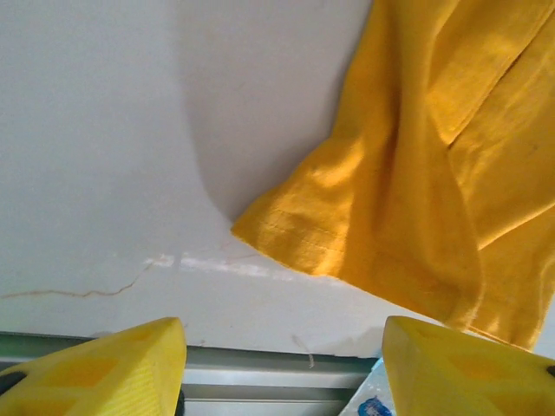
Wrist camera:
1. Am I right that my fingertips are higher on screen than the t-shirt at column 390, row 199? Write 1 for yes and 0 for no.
0
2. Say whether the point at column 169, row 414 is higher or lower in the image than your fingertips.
lower
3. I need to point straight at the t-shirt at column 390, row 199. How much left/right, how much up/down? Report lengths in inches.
right: 2.1 inches, up: 0.2 inches
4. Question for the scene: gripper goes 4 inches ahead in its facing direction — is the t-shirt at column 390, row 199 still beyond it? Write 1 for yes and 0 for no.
0
